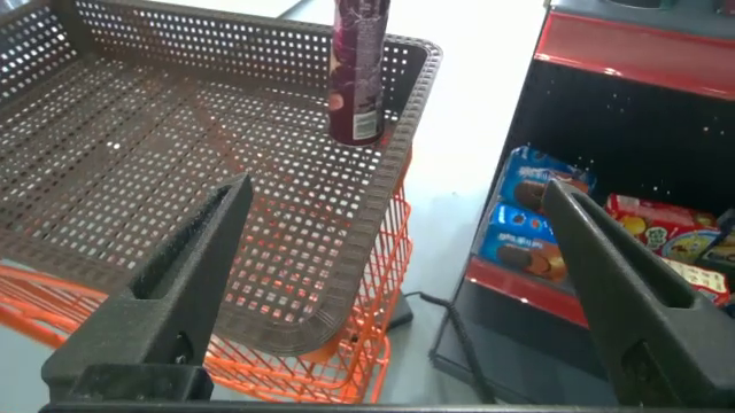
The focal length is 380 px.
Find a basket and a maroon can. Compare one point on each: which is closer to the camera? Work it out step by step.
Basket: pixel (162, 95), depth ≈ 48.0 cm
Maroon can: pixel (350, 70), depth ≈ 33.0 cm
Compare the depths: 33.0 < 48.0
Closer to the camera: maroon can
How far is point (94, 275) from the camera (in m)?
0.269
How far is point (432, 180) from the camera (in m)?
1.447
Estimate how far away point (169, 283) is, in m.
0.086
